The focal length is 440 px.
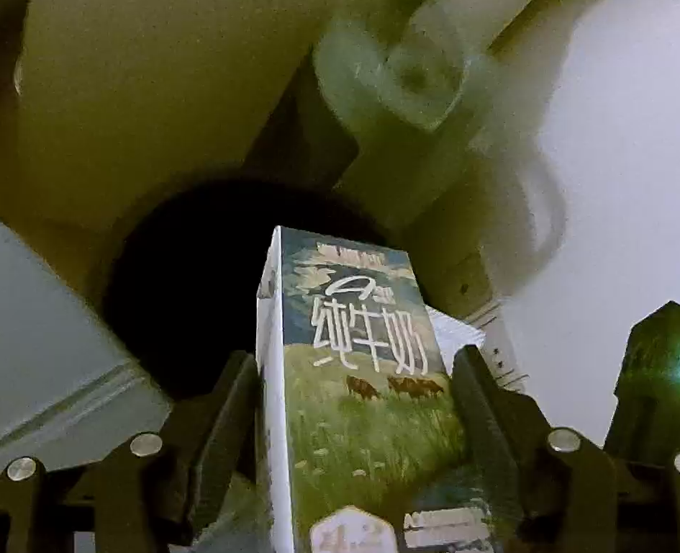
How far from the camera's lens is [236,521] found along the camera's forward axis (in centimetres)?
14.3

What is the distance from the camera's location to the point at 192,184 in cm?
28.5

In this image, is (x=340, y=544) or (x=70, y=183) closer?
(x=340, y=544)

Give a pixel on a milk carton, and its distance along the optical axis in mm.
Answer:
(366,416), 103 mm

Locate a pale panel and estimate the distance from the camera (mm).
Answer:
(165, 20), 414 mm

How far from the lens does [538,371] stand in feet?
1.398

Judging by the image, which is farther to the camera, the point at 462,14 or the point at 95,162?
the point at 95,162

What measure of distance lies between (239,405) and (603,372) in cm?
38.6

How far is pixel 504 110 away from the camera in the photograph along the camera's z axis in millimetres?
511

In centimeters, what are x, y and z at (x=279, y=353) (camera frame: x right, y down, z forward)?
(-1.5, 1.9, 11.0)

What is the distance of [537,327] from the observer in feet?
1.436

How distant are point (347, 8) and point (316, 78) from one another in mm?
102

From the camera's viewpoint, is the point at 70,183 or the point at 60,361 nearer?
the point at 60,361

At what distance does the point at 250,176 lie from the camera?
12.38 inches

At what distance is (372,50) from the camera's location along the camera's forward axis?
35.7 centimetres

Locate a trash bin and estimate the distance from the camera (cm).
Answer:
(172, 286), 32.2 cm

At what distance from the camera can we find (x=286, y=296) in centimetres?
12.4

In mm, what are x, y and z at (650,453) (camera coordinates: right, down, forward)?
(116, 70, 128)

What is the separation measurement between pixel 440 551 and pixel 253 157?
529mm

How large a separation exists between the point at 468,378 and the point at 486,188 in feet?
1.517
